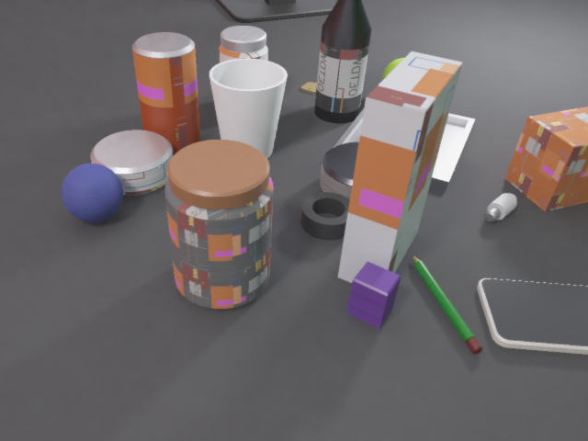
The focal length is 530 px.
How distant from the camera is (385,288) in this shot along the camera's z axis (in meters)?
0.410

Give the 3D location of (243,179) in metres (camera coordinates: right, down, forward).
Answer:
(-0.036, -0.029, 0.376)

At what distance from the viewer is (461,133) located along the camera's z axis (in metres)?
0.681

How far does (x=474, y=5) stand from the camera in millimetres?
1103

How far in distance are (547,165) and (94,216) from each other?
1.462 ft

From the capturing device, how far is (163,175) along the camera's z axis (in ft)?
1.806

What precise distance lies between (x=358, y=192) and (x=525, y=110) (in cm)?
44.5

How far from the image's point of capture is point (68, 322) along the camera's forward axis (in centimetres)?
41.4

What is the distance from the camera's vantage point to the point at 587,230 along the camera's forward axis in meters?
0.548

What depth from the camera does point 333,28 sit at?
0.625 m

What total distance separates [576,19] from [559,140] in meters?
0.672

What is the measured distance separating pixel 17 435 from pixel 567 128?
0.548 metres

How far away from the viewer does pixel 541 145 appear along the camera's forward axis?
554 mm

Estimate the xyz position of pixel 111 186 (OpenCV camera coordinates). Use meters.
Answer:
(-0.169, -0.032, 0.486)

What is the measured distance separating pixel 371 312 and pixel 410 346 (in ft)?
0.126

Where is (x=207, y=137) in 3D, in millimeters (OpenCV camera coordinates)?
(-107, -102, 648)

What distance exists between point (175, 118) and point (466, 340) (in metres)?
0.370

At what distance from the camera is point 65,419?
35.1cm
